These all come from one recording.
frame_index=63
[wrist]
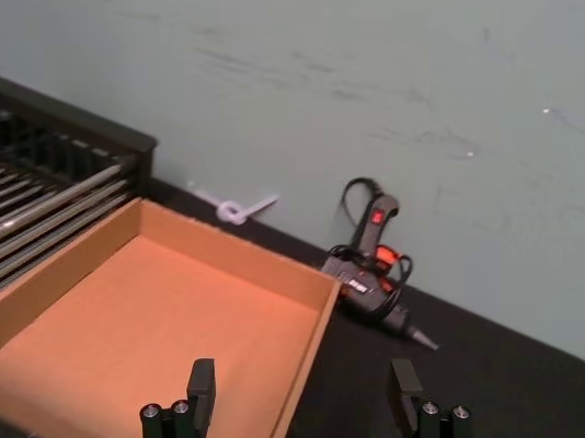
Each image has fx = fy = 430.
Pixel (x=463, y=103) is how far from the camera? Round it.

35cm

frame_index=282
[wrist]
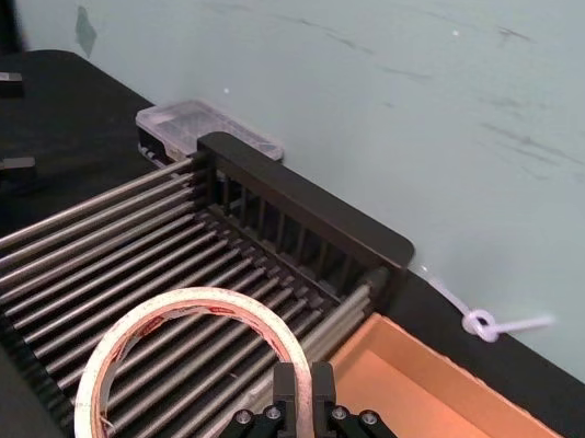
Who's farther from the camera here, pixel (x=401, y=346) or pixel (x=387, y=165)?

pixel (x=387, y=165)

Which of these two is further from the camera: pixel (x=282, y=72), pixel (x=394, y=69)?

pixel (x=282, y=72)

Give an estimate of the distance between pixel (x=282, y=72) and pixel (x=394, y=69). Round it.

12cm

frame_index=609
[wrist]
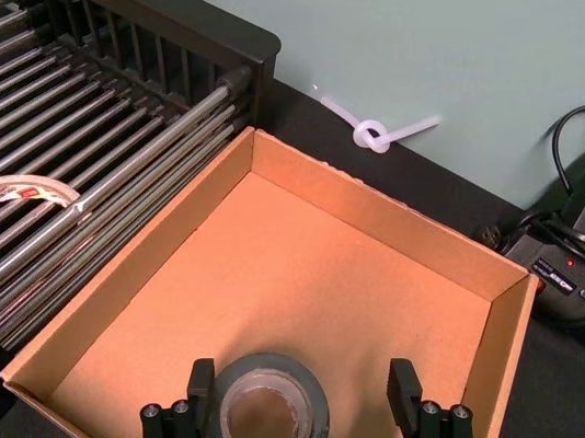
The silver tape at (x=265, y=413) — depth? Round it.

22cm

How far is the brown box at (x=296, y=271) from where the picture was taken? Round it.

27cm

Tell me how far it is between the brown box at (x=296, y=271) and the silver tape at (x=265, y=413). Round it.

9cm

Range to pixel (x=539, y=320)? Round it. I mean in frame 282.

33cm

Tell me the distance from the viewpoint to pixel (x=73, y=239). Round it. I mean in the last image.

20cm

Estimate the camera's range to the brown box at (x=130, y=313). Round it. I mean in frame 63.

33cm

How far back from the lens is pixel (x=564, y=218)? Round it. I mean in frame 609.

25cm

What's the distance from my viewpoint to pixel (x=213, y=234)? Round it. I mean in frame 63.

37cm

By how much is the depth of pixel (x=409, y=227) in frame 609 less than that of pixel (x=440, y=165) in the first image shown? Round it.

11cm

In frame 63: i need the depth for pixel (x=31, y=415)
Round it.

22cm

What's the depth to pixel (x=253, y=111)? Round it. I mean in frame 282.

47cm

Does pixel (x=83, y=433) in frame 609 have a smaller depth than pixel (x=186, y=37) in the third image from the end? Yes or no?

yes

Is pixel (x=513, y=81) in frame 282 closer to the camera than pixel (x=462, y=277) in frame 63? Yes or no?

yes

